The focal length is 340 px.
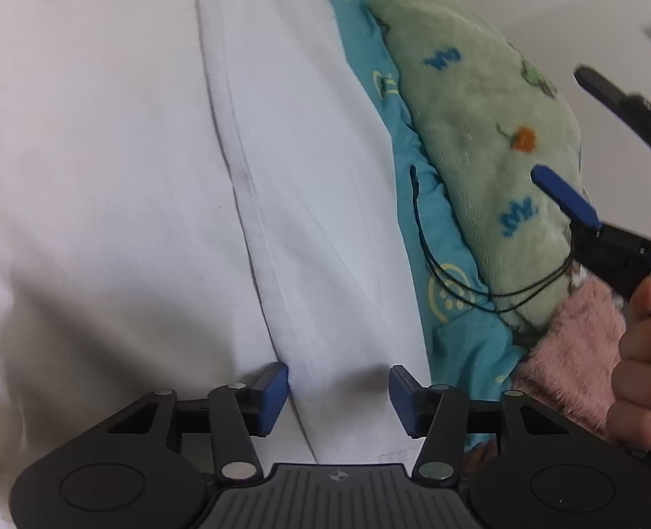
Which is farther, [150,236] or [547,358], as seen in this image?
[547,358]

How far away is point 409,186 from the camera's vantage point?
0.37 m

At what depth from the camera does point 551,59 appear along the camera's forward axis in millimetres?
789

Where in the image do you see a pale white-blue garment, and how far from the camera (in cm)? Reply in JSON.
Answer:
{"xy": [165, 167], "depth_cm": 12.9}

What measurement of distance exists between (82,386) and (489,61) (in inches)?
21.52

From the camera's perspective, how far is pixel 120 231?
112 mm

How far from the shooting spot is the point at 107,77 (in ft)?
0.37

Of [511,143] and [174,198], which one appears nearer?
[174,198]

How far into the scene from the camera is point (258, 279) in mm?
150

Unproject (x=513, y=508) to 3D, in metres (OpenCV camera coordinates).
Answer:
(0.032, 0.041, 0.040)

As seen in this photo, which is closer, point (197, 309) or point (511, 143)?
point (197, 309)

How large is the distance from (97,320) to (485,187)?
0.43m

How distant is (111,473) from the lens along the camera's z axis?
4.7cm

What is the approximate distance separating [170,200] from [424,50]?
0.44 m

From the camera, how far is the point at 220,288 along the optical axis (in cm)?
13.5

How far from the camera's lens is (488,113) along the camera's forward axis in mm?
382

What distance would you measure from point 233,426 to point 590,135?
106.4cm

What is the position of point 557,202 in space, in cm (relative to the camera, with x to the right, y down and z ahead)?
(16.5, -4.8, 19.7)
